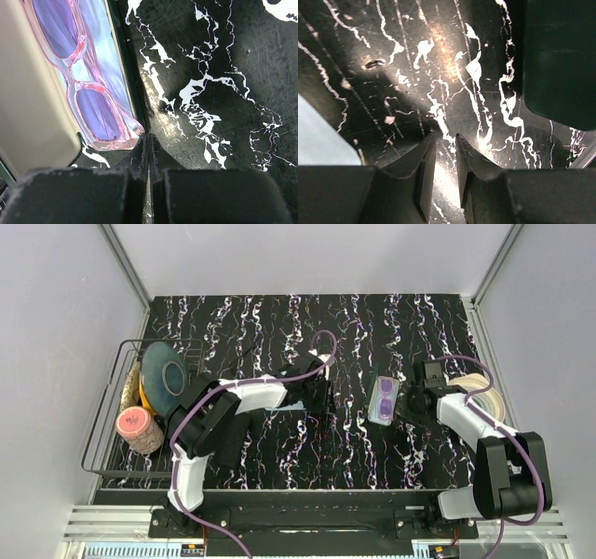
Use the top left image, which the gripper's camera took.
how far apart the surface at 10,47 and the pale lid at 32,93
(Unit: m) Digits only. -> 0.037
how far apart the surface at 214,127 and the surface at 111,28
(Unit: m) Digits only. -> 0.117
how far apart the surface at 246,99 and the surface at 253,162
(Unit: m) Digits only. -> 0.064
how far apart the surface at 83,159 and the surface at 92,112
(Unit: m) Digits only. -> 0.093
